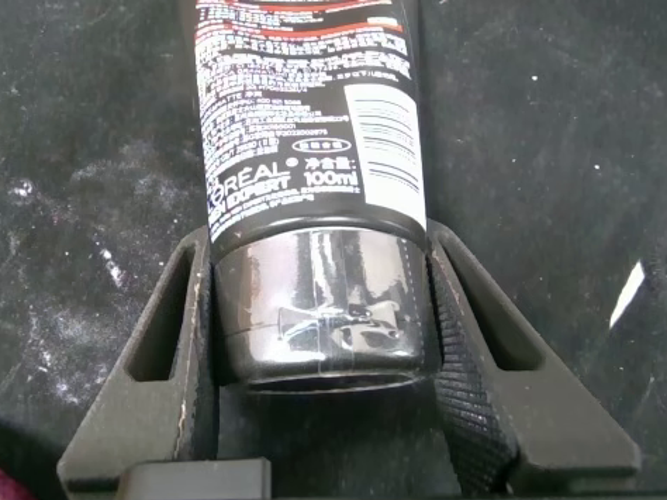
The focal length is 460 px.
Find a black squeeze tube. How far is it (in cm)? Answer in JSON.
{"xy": [315, 173], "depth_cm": 9.5}
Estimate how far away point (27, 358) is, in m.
0.12
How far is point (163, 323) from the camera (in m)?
0.09
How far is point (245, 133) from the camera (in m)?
0.10
